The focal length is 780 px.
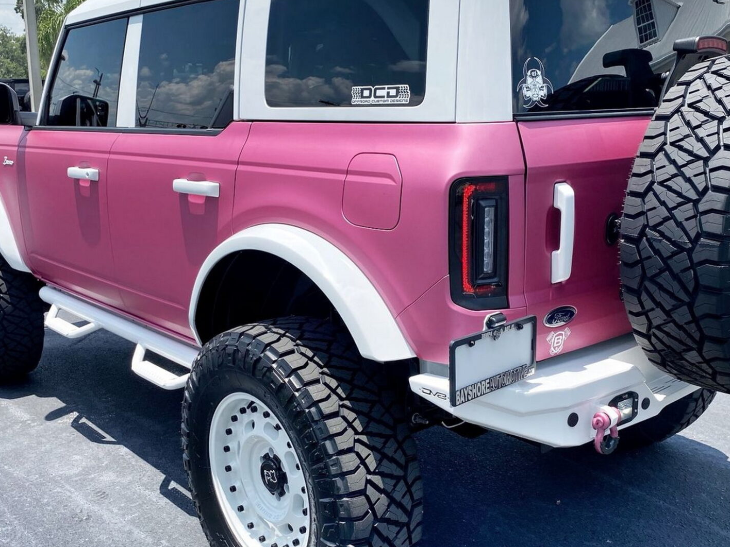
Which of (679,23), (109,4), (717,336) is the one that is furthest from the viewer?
(109,4)

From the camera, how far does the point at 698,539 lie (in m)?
3.18

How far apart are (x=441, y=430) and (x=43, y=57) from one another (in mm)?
35560

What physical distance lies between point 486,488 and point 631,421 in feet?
4.31

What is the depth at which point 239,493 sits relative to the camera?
2.87 metres

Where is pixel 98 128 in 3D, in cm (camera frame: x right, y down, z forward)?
(-128, -70, 384)

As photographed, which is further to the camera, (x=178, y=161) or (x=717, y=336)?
(x=178, y=161)

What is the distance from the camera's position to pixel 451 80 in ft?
7.38

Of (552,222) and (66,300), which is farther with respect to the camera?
(66,300)

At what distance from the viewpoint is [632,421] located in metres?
2.48

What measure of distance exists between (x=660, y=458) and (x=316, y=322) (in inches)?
85.7

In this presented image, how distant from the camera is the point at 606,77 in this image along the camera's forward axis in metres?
2.64

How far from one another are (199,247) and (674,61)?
1969 millimetres

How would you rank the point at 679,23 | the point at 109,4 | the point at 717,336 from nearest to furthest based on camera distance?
the point at 717,336
the point at 679,23
the point at 109,4

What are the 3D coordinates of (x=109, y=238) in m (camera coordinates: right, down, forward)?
(-1.19, -0.16, 3.73)

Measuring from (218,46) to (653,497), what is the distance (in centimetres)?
274

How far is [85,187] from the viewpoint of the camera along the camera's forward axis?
382 centimetres

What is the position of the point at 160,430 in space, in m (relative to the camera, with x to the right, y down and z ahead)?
(-1.11, 0.86, 4.32)

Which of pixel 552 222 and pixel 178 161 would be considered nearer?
pixel 552 222

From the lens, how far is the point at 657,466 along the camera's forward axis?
382 cm

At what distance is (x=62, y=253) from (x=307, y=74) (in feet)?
6.87

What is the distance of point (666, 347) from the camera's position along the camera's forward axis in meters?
2.33

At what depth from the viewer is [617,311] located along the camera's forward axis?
2.68 meters
